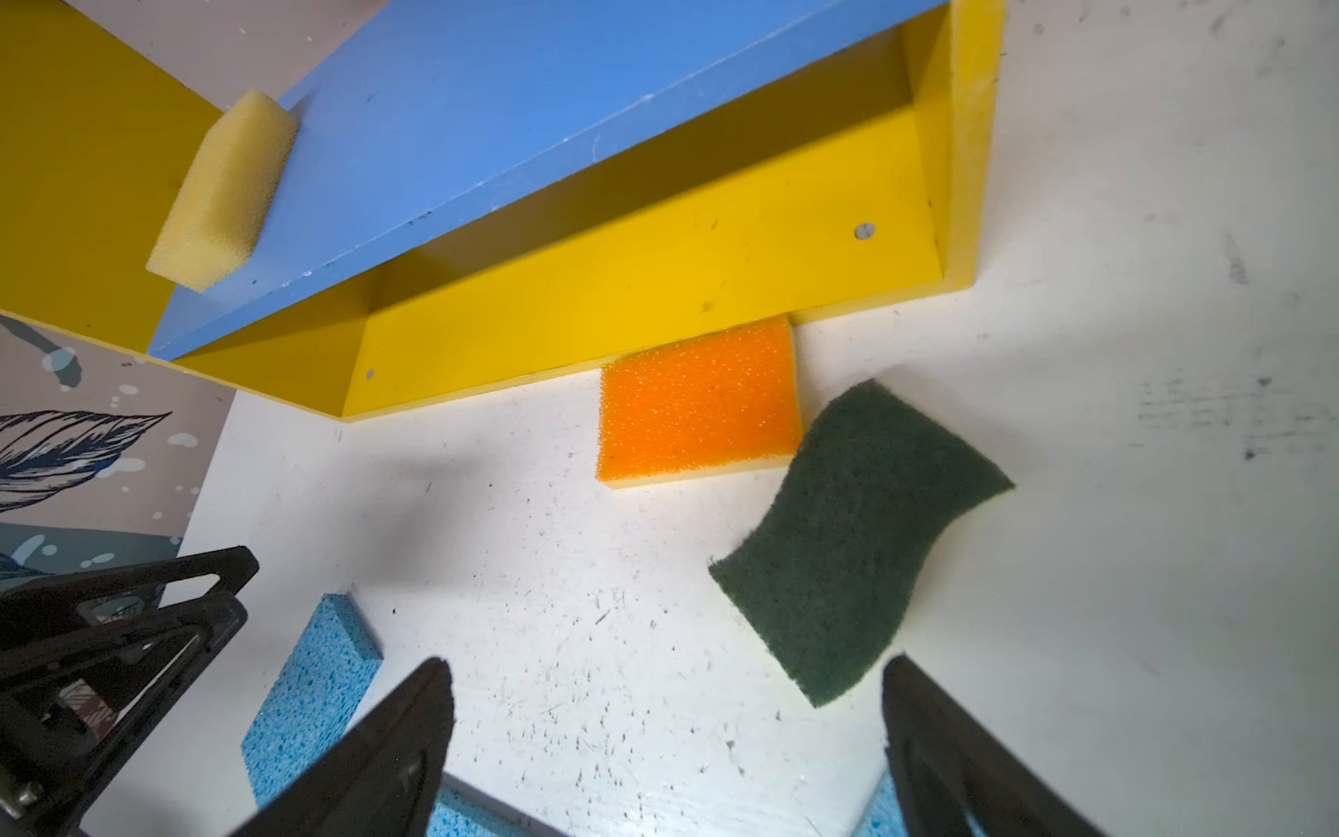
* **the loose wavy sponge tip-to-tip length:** 110 mm
